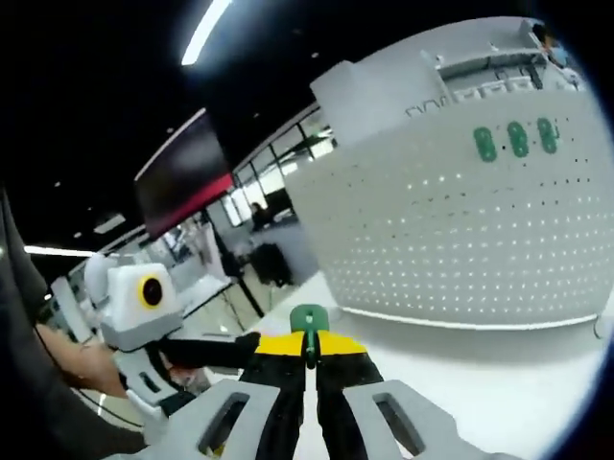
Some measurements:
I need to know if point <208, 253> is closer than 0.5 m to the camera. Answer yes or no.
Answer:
no
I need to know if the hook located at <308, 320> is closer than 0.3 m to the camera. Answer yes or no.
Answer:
yes
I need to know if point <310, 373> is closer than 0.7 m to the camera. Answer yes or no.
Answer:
yes
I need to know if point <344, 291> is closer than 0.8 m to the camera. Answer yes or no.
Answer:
yes
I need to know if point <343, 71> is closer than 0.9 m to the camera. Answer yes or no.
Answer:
no
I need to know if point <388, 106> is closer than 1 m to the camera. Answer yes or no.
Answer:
no
